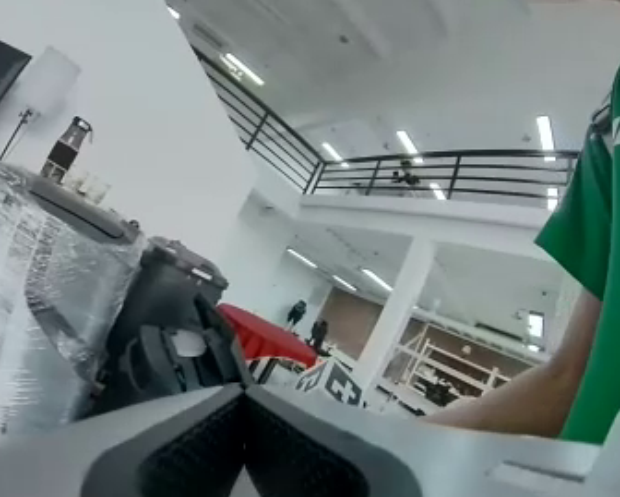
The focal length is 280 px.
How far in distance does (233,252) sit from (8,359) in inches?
204.85

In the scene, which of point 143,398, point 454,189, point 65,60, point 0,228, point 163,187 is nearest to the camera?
point 0,228

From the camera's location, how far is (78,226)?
1.818 ft

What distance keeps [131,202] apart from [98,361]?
159.9cm

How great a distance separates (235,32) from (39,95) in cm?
641.4

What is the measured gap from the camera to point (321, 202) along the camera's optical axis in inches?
182.19

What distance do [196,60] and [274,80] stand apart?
573.4 cm

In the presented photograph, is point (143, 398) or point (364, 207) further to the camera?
point (364, 207)

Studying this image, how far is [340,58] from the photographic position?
18.413 feet

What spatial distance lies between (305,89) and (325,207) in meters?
4.24

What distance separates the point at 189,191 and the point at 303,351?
5.533 feet

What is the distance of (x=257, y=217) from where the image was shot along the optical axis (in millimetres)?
5828

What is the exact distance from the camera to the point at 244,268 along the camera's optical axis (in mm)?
5802

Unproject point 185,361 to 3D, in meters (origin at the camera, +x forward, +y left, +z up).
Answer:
(0.889, 0.433, -0.410)

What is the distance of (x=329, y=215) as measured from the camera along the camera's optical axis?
14.711 feet

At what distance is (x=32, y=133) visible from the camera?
1.27 metres

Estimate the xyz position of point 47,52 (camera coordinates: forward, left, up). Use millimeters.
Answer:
(1008, 1486, 1229)

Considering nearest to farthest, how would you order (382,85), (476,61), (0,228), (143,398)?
(0,228) < (143,398) < (476,61) < (382,85)

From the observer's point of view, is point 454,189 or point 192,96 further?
point 454,189

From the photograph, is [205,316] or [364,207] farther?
[364,207]

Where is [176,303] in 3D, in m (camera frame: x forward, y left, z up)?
(1.484, 0.771, -0.328)

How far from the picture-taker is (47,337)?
0.50 m

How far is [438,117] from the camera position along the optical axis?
6.01 m
